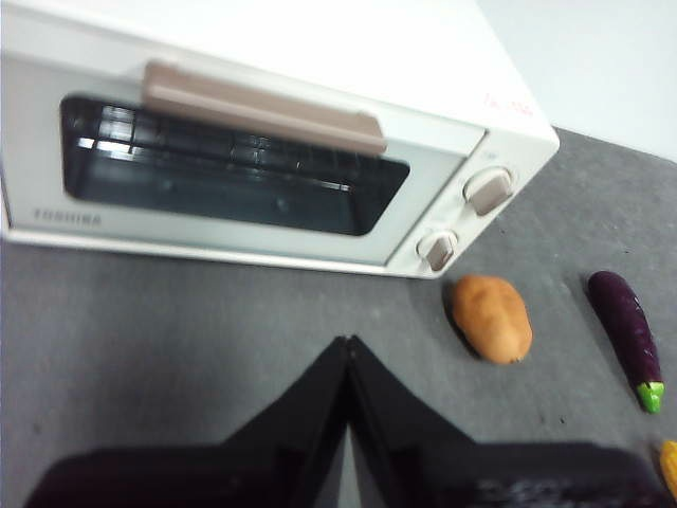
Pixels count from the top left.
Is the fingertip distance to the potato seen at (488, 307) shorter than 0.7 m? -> yep
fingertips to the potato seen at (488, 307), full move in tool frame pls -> 0.131 m to the right, 0.132 m down, 0.298 m forward
